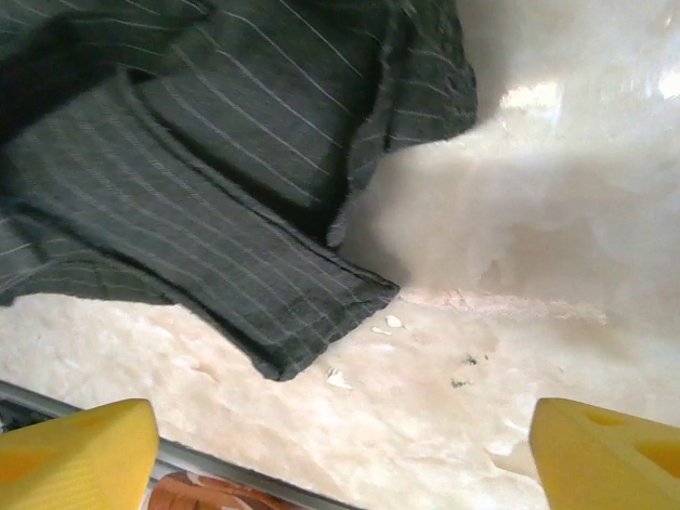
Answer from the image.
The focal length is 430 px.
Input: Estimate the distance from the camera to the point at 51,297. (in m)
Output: 0.37 m.
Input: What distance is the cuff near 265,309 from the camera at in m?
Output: 0.21 m.
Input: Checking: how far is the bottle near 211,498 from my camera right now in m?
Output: 0.30 m.
